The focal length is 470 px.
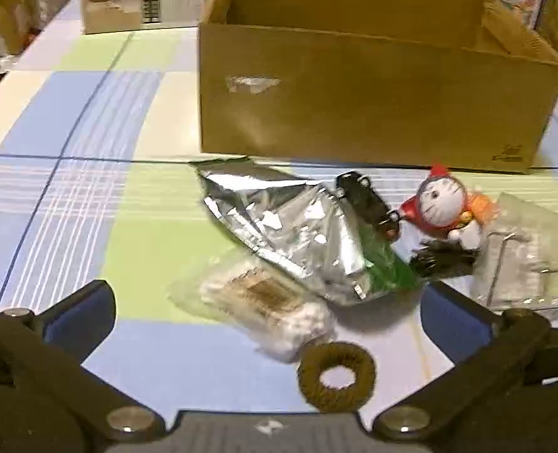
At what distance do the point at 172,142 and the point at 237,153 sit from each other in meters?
0.066

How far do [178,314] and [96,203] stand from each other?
0.435 ft

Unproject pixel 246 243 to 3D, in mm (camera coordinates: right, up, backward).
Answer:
(-24, -12, -339)

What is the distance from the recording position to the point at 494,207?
0.344 meters

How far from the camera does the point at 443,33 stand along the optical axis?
0.535 metres

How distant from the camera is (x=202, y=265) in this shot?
1.085 ft

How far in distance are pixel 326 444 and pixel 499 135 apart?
41.7cm

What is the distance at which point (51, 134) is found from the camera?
0.427 metres

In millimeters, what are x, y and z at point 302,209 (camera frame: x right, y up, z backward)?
(16, 12, -329)

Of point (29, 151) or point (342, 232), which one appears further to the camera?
point (29, 151)

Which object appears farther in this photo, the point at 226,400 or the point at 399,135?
the point at 399,135

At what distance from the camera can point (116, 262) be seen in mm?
325

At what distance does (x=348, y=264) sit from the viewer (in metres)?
0.294

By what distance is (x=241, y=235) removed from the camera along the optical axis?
1.113 feet

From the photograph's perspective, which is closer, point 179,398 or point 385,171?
point 179,398

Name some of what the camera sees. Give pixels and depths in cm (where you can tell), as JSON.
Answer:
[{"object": "silver foil bag", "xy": [288, 232], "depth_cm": 32.8}, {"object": "small black toy car", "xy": [366, 200], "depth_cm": 36.9}, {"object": "brown hair ring", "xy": [336, 377]}, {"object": "open cardboard box", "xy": [375, 88], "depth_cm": 36.9}]

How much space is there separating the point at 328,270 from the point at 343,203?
58 mm

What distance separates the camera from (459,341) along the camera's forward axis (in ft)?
0.368
